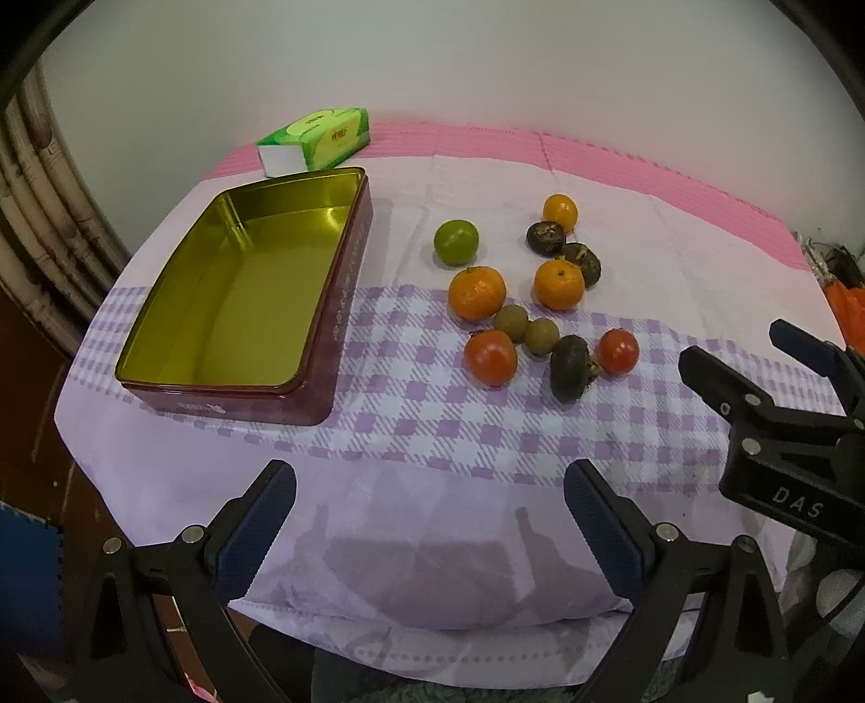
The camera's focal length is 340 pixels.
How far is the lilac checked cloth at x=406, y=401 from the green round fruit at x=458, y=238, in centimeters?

13.2 cm

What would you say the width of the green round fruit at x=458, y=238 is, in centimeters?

3.5 cm

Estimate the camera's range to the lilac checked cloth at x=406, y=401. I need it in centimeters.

20.8 cm

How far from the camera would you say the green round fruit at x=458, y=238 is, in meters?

0.245 m

